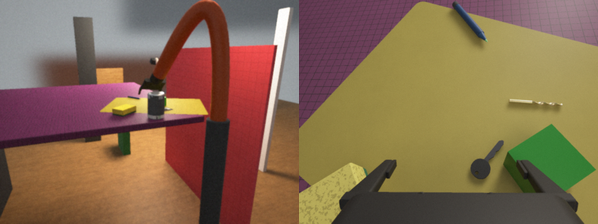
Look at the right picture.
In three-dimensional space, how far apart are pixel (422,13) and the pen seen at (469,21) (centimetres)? 9 cm
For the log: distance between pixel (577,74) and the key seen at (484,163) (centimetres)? 16 cm
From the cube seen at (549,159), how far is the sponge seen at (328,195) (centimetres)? 21 cm
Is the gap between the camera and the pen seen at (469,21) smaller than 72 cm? yep
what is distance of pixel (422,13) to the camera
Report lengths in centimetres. 35 cm
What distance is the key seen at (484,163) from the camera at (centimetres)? 21 cm
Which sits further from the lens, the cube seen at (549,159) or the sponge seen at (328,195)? the sponge
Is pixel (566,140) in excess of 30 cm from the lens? nope
